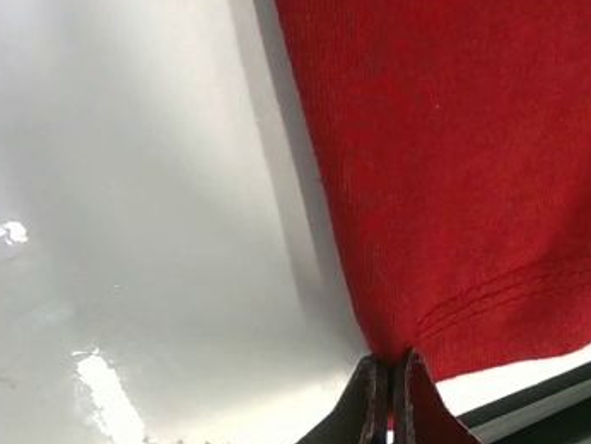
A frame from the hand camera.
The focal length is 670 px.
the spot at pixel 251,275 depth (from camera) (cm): 13.3
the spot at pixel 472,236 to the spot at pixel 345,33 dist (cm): 5.4
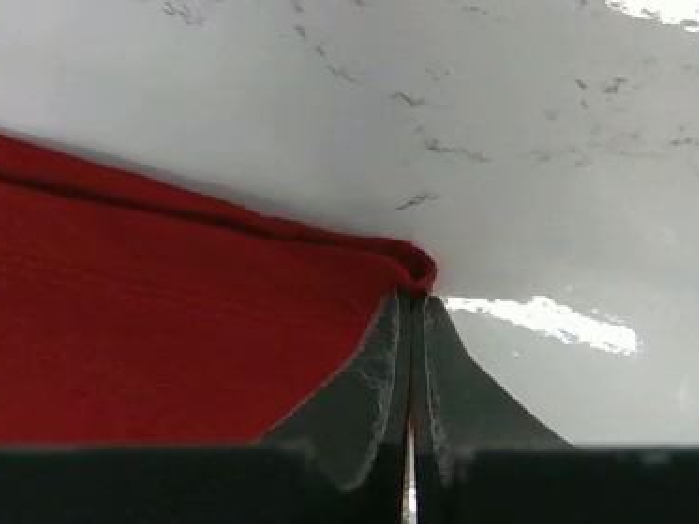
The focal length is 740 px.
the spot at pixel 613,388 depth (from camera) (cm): 16.1
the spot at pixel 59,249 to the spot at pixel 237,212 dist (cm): 6.8
